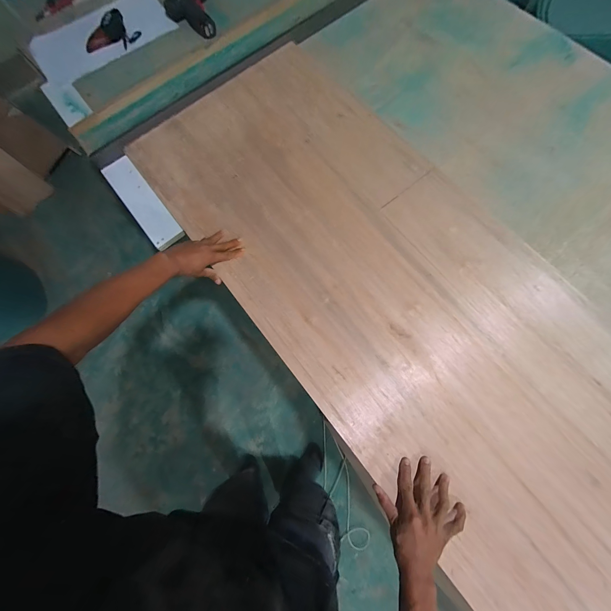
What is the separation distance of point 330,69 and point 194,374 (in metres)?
1.375

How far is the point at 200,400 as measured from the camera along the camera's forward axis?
135.3 cm

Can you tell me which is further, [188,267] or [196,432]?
[196,432]

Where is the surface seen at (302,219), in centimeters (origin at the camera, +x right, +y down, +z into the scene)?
(-0.7, -21.7, 66.4)

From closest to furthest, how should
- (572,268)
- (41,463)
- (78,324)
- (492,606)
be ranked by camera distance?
(41,463), (78,324), (492,606), (572,268)

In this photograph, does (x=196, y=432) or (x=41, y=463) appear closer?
(x=41, y=463)

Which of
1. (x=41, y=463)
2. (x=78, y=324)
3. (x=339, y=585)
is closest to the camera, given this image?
(x=41, y=463)

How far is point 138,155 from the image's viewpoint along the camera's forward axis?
2.377 ft

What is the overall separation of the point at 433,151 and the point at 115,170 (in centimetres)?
85.5

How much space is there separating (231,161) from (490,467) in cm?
90.8

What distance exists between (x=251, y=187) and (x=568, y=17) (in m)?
1.956

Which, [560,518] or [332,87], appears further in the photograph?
[332,87]

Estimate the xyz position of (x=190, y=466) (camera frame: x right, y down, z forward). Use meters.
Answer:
(-0.543, 0.762, 1.254)

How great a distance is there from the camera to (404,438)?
52.3cm

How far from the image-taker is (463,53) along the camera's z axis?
0.796 metres

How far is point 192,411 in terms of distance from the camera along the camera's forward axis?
1.337m

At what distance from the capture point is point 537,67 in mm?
761

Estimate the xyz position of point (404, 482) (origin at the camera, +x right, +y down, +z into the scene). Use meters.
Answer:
(0.182, 0.327, 0.489)

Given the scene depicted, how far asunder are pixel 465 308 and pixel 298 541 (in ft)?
1.989

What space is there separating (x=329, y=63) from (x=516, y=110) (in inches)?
21.69

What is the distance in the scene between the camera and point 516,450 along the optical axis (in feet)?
1.668

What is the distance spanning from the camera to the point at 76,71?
31.88 inches

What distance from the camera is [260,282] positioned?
24.70 inches
